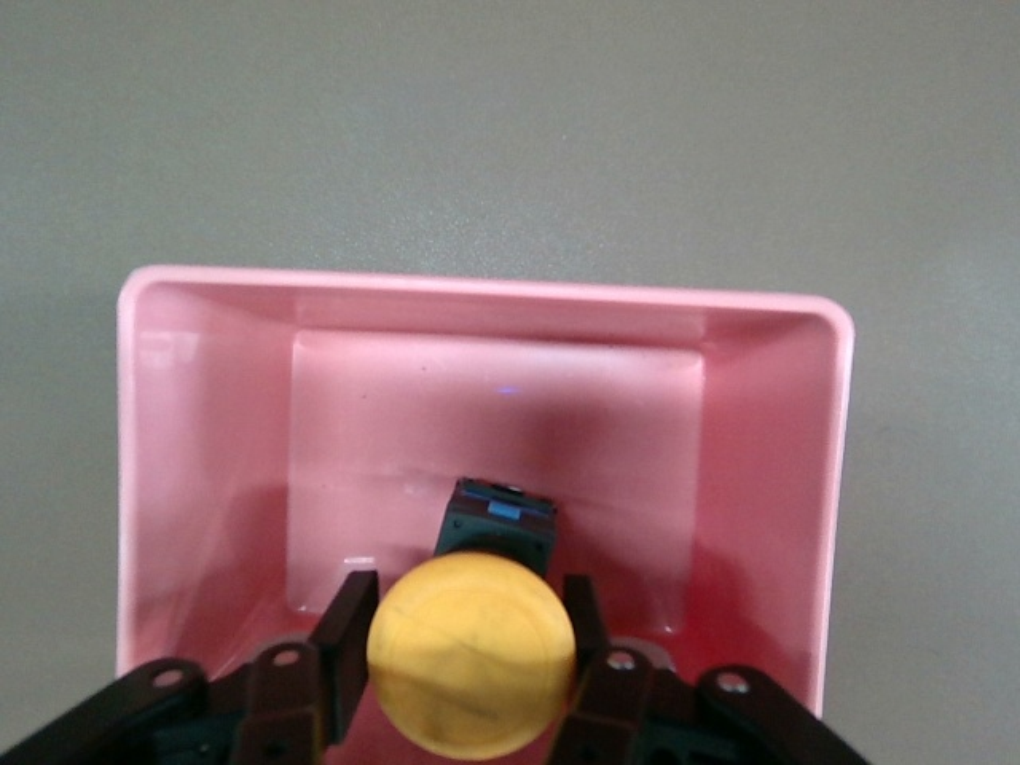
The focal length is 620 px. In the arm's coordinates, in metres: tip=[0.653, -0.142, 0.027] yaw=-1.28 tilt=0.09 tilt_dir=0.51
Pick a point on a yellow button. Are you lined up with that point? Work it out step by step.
Yellow button: pixel (472, 654)
Where the gripper would land: (473, 609)
Gap right in the picture ≈ 0.004 m
Gap up in the picture ≈ 0.012 m (measured in the arm's xy plane; from this camera angle, the point appears below the landing spot)
Picture right, in the arm's axes = (cos(yaw), sin(yaw)) = (cos(-1.28), sin(-1.28)) = (0.287, -0.958)
Picture up, in the arm's axes = (-sin(yaw), cos(yaw)) = (0.958, 0.287)
Move = gap right × picture right + gap up × picture up = 0.004 × (0.287, -0.958) + 0.012 × (0.958, 0.287) = (0.013, 0.000) m
Target = tip + move = (0.653, -0.142) + (0.013, 0.000) = (0.666, -0.142) m
Distance to move = √(0.013² + 0.000²) = 0.013 m
Lined up (within 0.02 m)? 0.013 < 0.02, so yes
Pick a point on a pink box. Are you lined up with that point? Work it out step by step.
Pink box: pixel (207, 415)
Where the gripper would land: (473, 609)
Gap right in the picture ≈ -0.060 m
Gap up in the picture ≈ 0.054 m
Picture right, in the arm's axes = (cos(yaw), sin(yaw)) = (cos(-1.28), sin(-1.28)) = (0.287, -0.958)
Picture up, in the arm's axes = (-sin(yaw), cos(yaw)) = (0.958, 0.287)
Move = gap right × picture right + gap up × picture up = -0.060 × (0.287, -0.958) + 0.054 × (0.958, 0.287) = (0.035, 0.073) m
Target = tip + move = (0.653, -0.142) + (0.035, 0.073) = (0.688, -0.069) m
Distance to move = √(0.035² + 0.073²) = 0.081 m
Lined up (within 0.02 m)? 0.081 ≥ 0.02, so no
